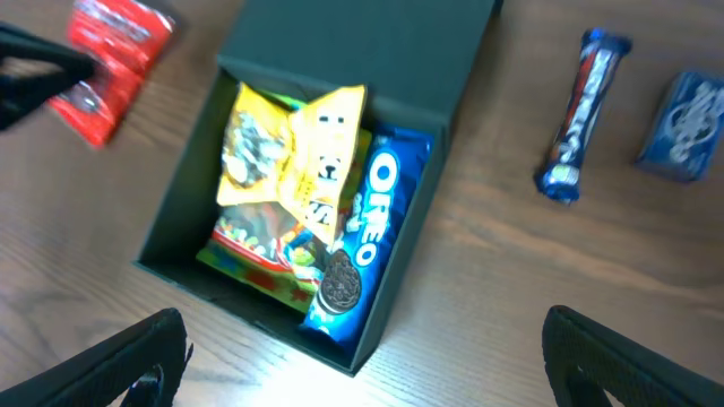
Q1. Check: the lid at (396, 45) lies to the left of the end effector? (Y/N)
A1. N

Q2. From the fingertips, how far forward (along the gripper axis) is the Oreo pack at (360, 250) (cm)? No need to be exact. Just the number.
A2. 16

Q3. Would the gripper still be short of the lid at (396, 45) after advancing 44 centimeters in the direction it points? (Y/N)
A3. N

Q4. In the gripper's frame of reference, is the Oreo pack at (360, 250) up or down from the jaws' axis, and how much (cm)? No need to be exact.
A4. down by 7

